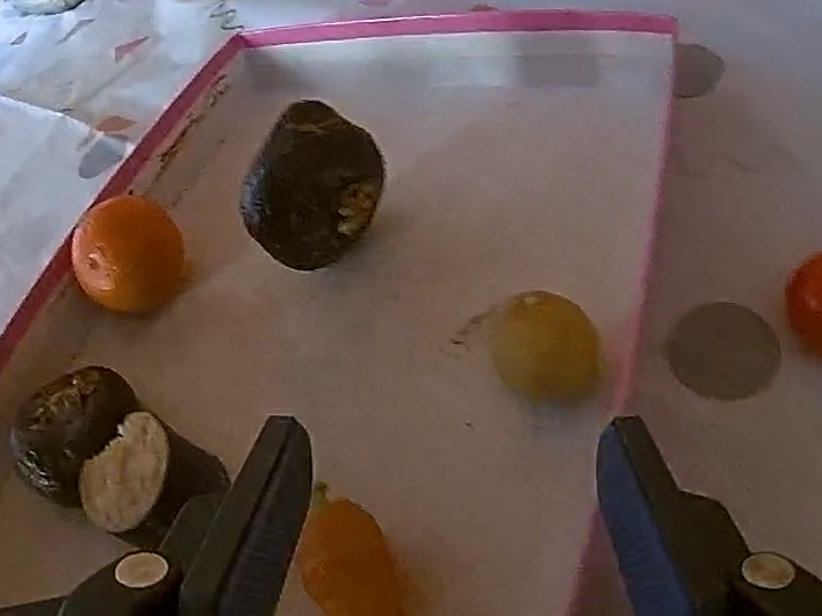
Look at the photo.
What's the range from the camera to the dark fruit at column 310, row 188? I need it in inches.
about 7.7 in
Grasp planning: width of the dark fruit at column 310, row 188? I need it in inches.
about 1.5 in
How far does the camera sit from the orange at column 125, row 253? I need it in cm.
about 20.7 cm
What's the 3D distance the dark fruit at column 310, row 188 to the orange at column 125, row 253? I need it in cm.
about 6.6 cm
